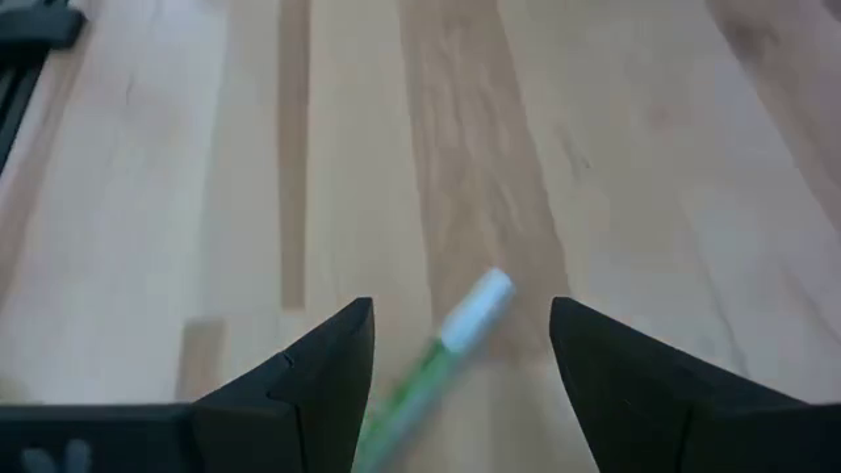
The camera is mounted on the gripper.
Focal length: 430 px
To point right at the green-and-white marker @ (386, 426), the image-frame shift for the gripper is down.
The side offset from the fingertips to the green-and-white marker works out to 2 centimetres to the left.
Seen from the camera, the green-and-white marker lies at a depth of 12 centimetres.
